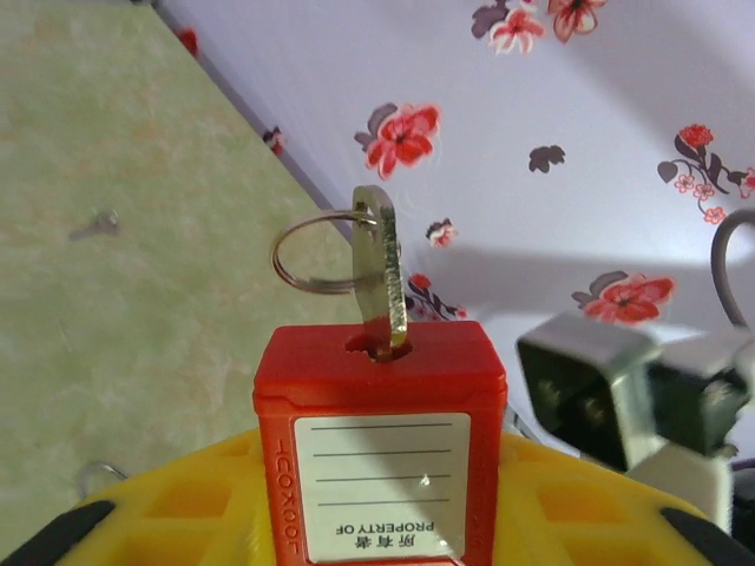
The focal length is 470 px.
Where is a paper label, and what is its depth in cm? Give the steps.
Position in the image: (383, 478)
Edge pixels: (301, 490), (467, 485)
Size in the image = sqrt((467 - 301)^2 + (490 - 485)^2) = 166 px
Real size: about 2.6 cm
Distance = focal length * real size / size in the image = 470 * 2.6 / 166 = 7.4 cm
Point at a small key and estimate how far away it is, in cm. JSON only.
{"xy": [106, 221], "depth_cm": 40.0}
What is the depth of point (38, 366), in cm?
31.3
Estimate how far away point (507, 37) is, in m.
0.51
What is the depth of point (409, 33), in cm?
54.0
